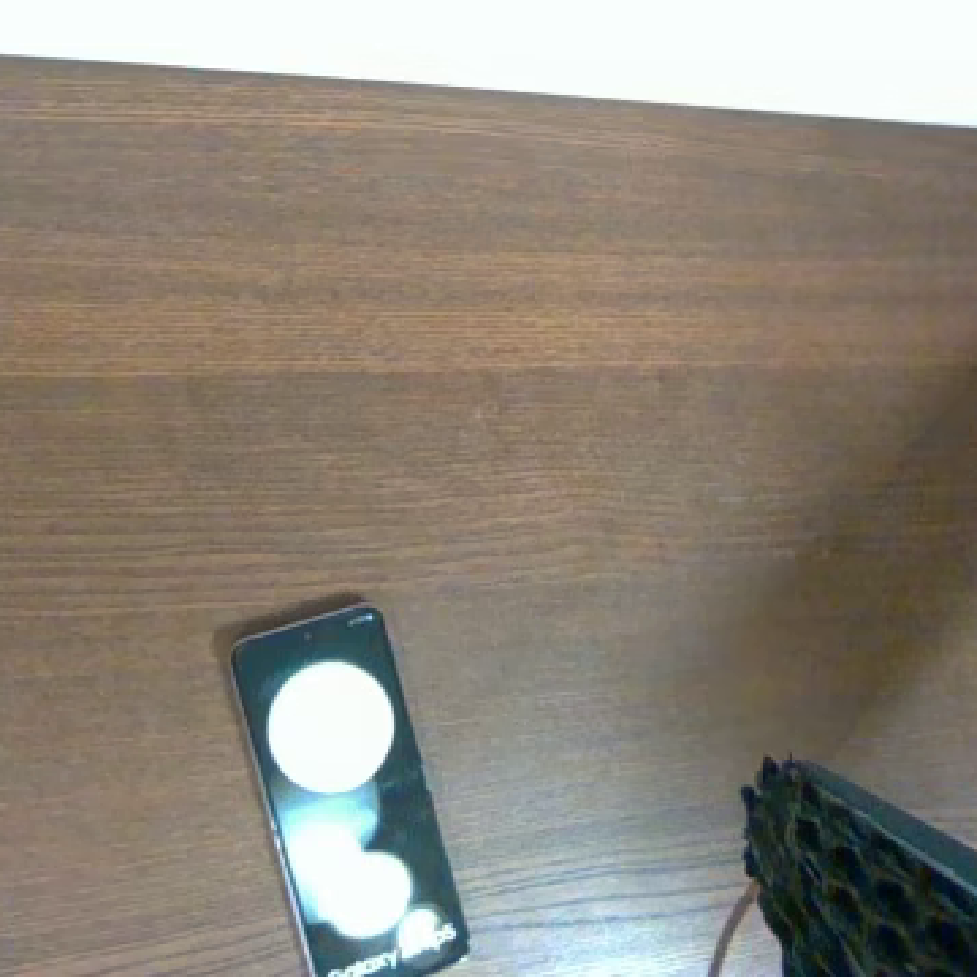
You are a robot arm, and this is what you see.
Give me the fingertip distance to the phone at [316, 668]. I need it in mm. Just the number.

300

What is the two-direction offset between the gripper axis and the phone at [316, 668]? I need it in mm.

left: 20 and down: 171

